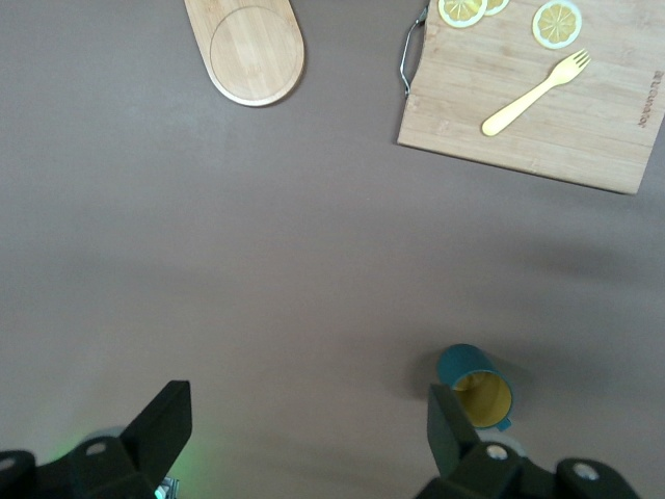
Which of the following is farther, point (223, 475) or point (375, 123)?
point (223, 475)

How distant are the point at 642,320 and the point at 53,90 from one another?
0.909 metres

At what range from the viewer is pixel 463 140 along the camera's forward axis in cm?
53.7

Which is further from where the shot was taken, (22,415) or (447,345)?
(22,415)

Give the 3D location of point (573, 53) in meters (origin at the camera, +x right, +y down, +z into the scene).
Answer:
(0.305, -0.257, 0.513)

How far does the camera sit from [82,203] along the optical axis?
594 millimetres

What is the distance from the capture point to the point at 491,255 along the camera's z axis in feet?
1.884

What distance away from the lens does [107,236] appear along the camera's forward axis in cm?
60.0

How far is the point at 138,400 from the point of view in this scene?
640mm

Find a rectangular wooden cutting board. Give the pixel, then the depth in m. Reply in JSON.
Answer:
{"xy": [583, 125], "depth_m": 0.527}

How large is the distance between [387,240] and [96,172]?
0.437m

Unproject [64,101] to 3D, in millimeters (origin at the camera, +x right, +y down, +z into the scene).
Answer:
(-389, -219, 573)

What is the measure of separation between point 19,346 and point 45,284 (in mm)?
117

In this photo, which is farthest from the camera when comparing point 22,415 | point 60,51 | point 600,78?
point 22,415

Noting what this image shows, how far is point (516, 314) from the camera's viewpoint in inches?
23.06

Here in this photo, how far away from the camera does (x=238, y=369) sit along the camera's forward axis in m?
0.622

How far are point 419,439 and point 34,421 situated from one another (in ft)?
2.052

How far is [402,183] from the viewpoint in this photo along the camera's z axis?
56.5cm
